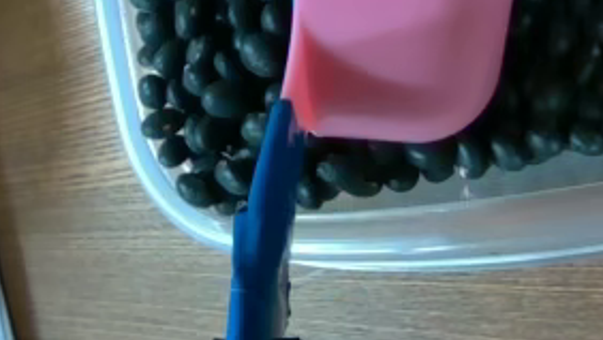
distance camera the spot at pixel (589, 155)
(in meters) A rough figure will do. about 0.15m
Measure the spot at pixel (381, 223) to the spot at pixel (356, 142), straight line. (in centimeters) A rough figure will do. about 2cm
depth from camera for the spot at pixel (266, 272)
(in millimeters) about 89mm
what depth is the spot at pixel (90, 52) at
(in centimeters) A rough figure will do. about 28cm
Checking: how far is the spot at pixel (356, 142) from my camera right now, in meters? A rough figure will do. about 0.15m
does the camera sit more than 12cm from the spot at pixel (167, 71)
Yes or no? yes
